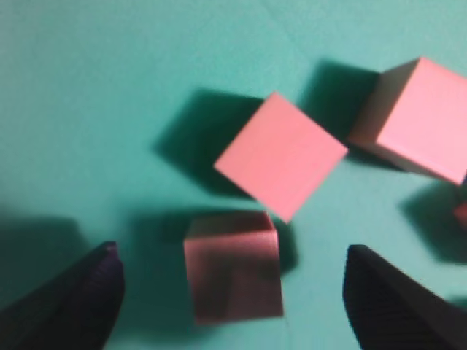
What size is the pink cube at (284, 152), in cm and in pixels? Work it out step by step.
Physical size ≈ 3.1 cm
Opposite edges: (250, 195), (311, 120)
Size in the image = √((311 - 250)² + (195 - 120)²) = 97 px
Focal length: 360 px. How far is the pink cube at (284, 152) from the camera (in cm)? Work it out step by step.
Depth = focal length × physical size / size in the image = 360 × 3.1 / 97 = 11.5 cm
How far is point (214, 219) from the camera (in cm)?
13.8
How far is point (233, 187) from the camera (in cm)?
14.3
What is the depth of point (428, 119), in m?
0.112
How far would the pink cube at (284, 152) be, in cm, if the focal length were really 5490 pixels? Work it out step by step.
Depth = focal length × physical size / size in the image = 5490 × 3.1 / 97 = 175.5 cm
